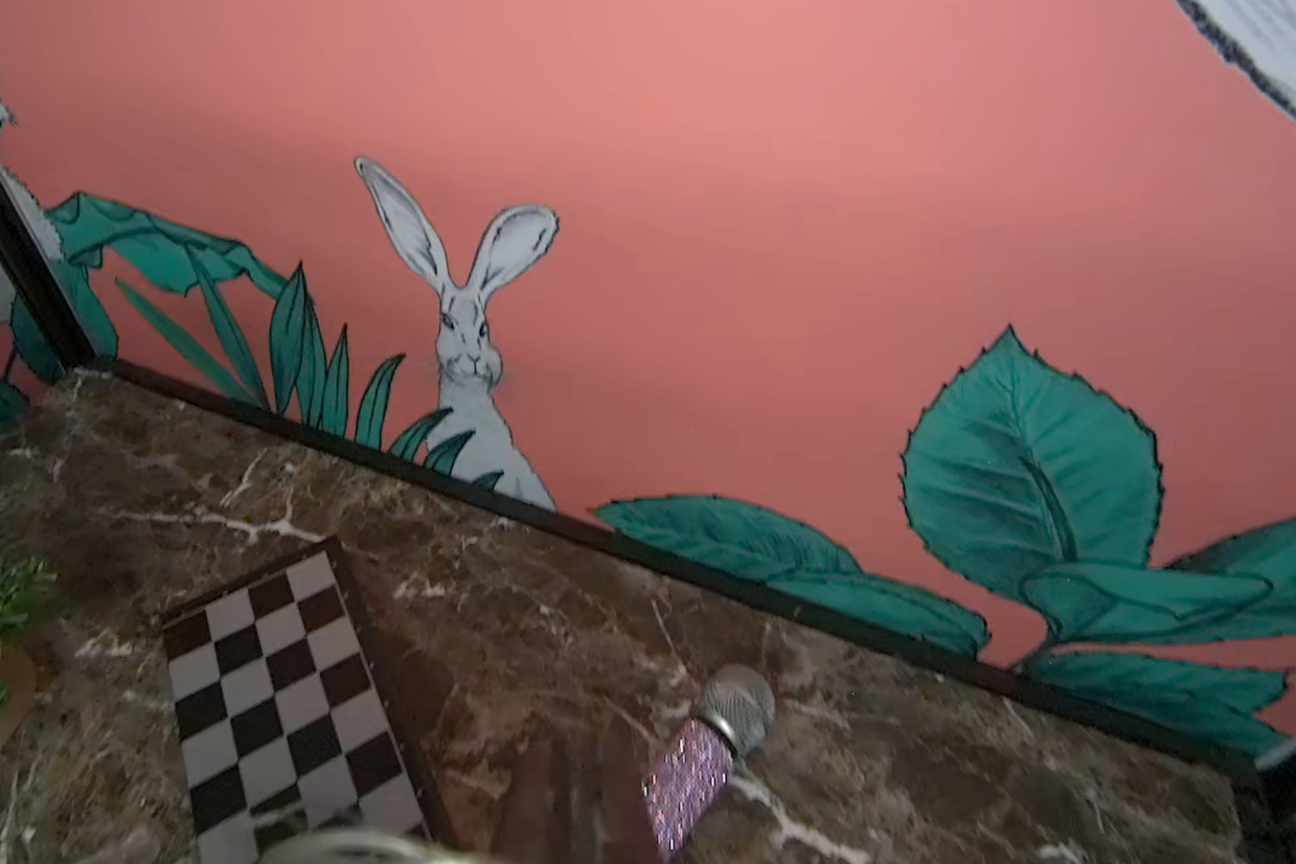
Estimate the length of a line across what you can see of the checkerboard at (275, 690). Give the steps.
Physical span ≈ 19.1 cm
Edges: (243, 580), (316, 827)
Span in the image = √((316 - 243)² + (827 - 580)²) = 258 px
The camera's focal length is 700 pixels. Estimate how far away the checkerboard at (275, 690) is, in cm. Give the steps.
Depth = focal length × physical span / span in the image = 700 × 19.1 / 258 = 51.8 cm
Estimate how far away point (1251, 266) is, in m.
0.351
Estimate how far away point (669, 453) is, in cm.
58.6
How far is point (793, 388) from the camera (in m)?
0.503
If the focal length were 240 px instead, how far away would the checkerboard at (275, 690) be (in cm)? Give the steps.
Depth = focal length × physical span / span in the image = 240 × 19.1 / 258 = 17.8 cm
